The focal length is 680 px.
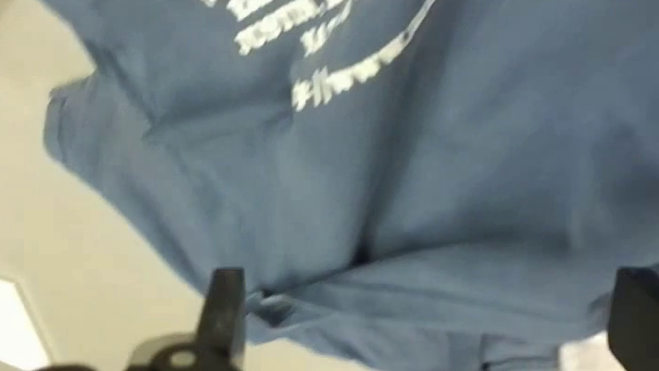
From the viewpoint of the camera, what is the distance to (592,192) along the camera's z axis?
0.852 ft

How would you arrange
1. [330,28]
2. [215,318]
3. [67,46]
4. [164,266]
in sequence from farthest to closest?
[164,266]
[67,46]
[330,28]
[215,318]

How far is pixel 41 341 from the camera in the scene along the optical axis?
64.0 cm

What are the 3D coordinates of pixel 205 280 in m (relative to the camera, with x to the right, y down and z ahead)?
(-0.082, 0.063, 0.443)

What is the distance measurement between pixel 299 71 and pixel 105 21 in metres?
0.12

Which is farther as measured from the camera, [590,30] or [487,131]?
[487,131]

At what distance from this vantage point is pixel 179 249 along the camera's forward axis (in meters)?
0.44

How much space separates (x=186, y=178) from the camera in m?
0.40

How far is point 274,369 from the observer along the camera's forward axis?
480mm

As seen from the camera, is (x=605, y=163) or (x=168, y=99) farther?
(x=168, y=99)

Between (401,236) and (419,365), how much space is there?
3.79 inches

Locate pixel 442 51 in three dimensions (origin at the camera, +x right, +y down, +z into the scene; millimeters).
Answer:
(43, -51, 262)

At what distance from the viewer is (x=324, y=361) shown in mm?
446

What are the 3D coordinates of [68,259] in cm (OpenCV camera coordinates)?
(-21.0, 5.9, 53.6)

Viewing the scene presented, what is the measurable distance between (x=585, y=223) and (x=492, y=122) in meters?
0.05

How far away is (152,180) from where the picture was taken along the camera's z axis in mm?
416

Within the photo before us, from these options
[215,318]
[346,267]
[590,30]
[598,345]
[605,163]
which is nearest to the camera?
[215,318]

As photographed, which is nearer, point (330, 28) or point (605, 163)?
point (605, 163)

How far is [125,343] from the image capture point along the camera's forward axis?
22.12 inches

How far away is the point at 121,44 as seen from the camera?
0.36 metres

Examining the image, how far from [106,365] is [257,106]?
0.38m

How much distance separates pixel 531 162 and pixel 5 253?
0.49 meters

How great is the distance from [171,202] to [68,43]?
113 mm
